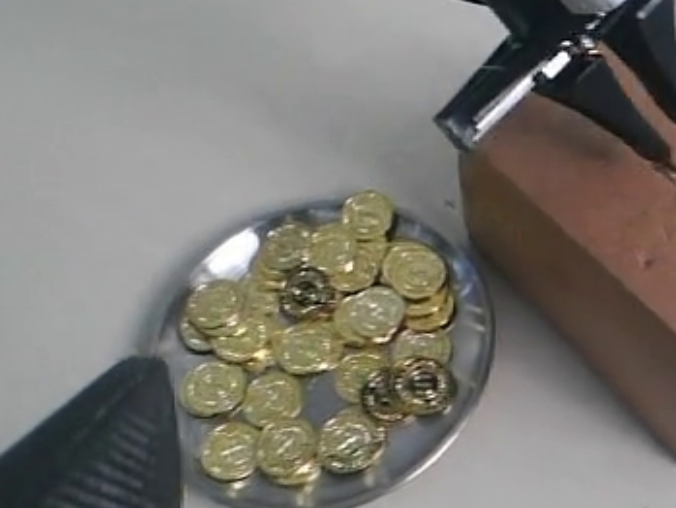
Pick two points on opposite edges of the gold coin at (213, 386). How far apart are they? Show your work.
Actual size: about 3.1 cm
Edge pixels: (213, 361), (213, 415)
Size in the image = 415 - 361 = 54 px
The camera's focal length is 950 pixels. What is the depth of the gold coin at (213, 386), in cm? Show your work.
Distance from the camera = focal length * actual size / size in the image = 950 * 3.1 / 54 = 54.5 cm
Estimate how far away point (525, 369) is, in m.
0.541
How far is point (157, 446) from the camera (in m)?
0.110
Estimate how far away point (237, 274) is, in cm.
59.9
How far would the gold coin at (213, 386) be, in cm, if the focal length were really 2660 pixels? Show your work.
Distance from the camera = focal length * actual size / size in the image = 2660 * 3.1 / 54 = 152.7 cm
